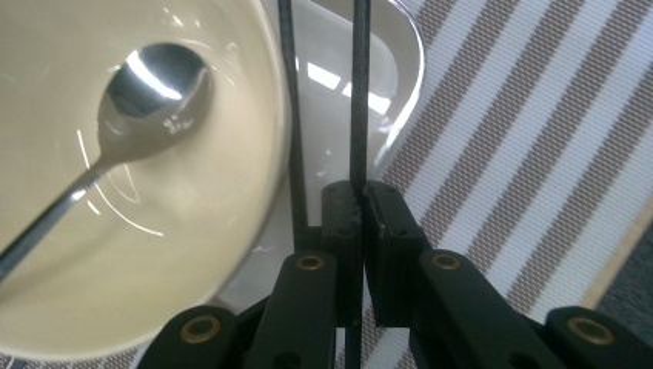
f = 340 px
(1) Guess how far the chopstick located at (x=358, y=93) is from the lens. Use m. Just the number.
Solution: 0.118
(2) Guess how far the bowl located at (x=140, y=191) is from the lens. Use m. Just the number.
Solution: 0.139
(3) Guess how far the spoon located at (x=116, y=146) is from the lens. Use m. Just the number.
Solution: 0.122
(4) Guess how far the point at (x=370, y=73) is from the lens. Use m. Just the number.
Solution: 0.141
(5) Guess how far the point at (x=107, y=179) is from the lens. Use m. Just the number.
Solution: 0.138
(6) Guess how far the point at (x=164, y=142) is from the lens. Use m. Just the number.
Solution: 0.130
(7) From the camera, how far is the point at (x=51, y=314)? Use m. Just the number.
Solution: 0.095
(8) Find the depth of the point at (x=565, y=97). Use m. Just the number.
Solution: 0.136
